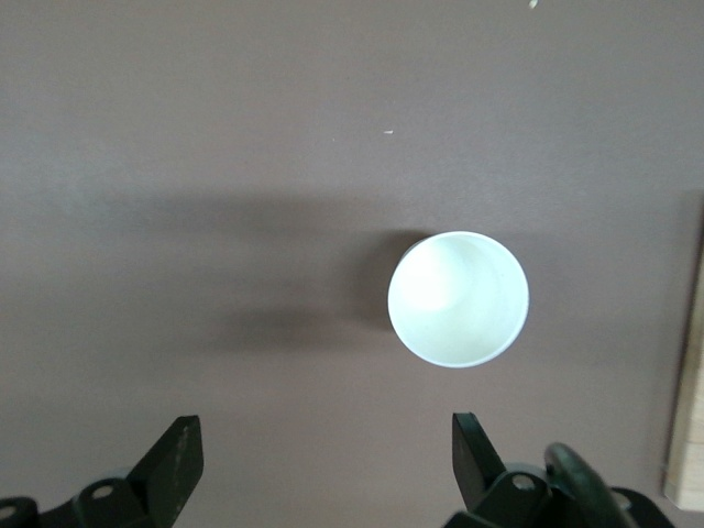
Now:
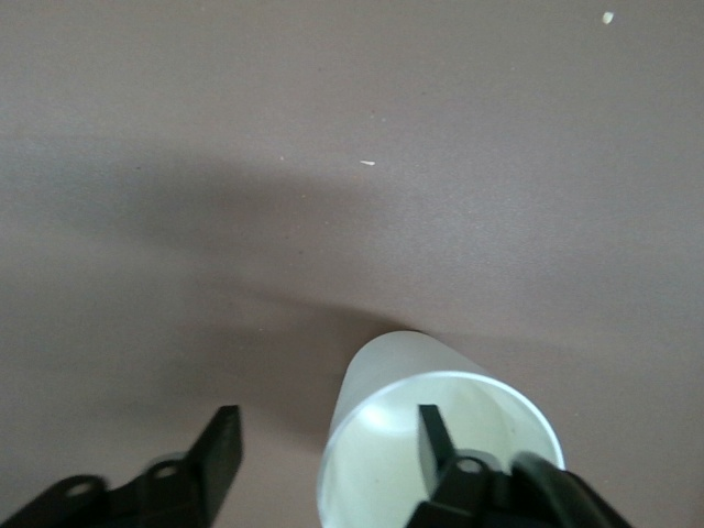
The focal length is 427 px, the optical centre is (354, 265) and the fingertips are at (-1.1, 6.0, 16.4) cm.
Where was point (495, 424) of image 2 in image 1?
[489, 274]
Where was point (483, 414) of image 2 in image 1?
[479, 270]
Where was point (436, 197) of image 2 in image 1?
[437, 146]
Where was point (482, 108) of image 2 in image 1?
[458, 80]
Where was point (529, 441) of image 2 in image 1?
[512, 278]
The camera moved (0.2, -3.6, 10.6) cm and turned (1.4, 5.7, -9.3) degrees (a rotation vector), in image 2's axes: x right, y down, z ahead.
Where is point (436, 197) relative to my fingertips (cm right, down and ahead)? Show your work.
Same point in image 1: (437, 146)
Lens distortion: small
Corrected for the turn = (437, 146) rotated by (-1.4, -5.7, 9.3) degrees = (410, 170)
Disparity in y = 170 - 197 = -27 px
Pixels from centre = 170 - 265 = -95 px
Depth = (focal length * move down - pixels from centre * move ahead) / disparity = (427 * (-3.6) - (-95) * 10.6) / (-27) = (-1537.2 - (-1007)) / (-27) = -530.2 / (-27) = 19.6 cm
Right of the camera = (x - centre x) * depth / focal length = (436 - 354) * 19.6 / 427 = 3.8 cm
Down from the camera = (y - centre y) * depth / focal length = (197 - 265) * 19.6 / 427 = -3.1 cm
From the fingertips = (right, down, depth) - fingertips = (3.8, -3.1, 19.6) - (-1.1, 6.0, 16.4) = (4.9, -9.1, 3.2) cm
Between the fingers? no
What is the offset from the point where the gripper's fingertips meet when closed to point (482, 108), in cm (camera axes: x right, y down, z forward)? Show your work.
Same point in image 1: (458, 80)
Lens distortion: small
Corrected for the turn = (458, 80) rotated by (-1.4, -5.7, 9.3) degrees = (440, 111)
Disparity in x = 440 - 482 = -42 px
Pixels from centre = 440 - 354 = 86 px
Depth = (focal length * move right - pixels from centre * move ahead) / disparity = (427 * 0.2 - 86 * 10.6) / (-42) = (85.4 - 911.6) / (-42) = -826.2 / (-42) = 19.7 cm
Right of the camera = (x - centre x) * depth / focal length = (482 - 354) * 19.7 / 427 = 5.9 cm
Down from the camera = (y - centre y) * depth / focal length = (108 - 265) * 19.7 / 427 = -7.2 cm
From the fingertips = (right, down, depth) - fingertips = (5.9, -7.2, 19.7) - (-1.1, 6.0, 16.4) = (7.0, -13.2, 3.3) cm
Between the fingers? no
